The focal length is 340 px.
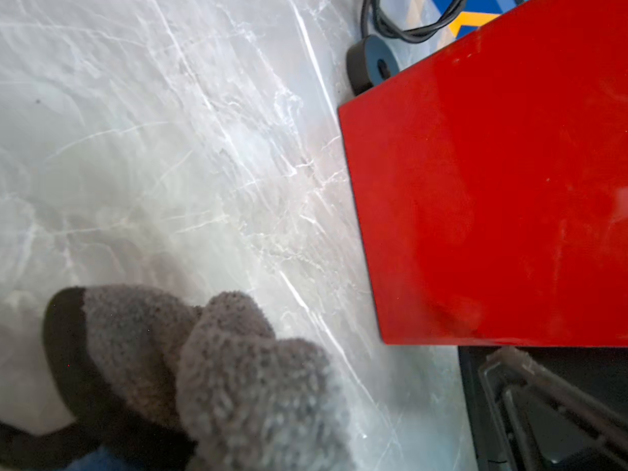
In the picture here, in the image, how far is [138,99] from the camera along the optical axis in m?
0.163

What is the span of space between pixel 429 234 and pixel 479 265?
36 mm

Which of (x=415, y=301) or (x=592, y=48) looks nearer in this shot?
(x=592, y=48)

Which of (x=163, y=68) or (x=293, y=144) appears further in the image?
(x=293, y=144)

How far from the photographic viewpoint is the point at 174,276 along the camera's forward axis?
0.523 ft

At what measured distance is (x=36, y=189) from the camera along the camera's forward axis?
12.6 centimetres

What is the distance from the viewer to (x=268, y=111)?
227 millimetres

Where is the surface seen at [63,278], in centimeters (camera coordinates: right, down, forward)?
(-10.1, 1.6, 12.7)

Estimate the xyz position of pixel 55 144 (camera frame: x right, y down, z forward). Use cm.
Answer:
(-10.8, -3.6, 13.4)

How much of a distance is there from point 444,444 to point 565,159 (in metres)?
0.235

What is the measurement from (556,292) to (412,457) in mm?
158

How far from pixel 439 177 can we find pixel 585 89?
8.1 centimetres

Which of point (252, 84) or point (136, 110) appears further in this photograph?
point (252, 84)

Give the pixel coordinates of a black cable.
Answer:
(416,35)

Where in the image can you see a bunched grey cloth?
(251, 412)

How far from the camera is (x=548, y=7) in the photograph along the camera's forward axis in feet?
0.663

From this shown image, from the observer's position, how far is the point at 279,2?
0.838 feet

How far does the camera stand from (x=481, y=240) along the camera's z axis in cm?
22.7

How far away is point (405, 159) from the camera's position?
0.251 m
